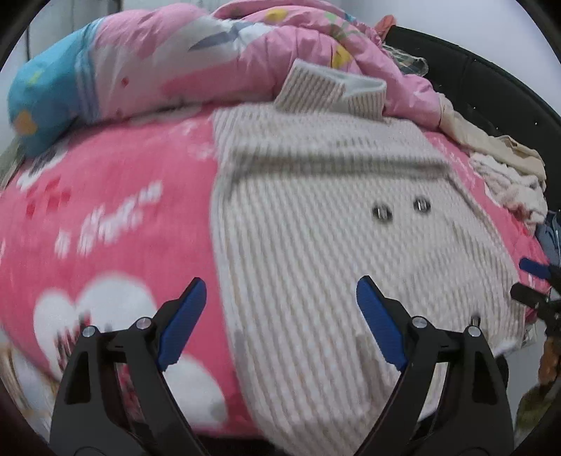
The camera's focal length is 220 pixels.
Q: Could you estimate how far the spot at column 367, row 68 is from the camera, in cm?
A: ~40.3 centimeters
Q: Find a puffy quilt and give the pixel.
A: column 158, row 60
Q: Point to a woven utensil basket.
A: Not in the image
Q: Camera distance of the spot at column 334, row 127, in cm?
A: ~31.9 centimeters
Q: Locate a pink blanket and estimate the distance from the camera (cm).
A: column 105, row 210, 21.5 centimeters
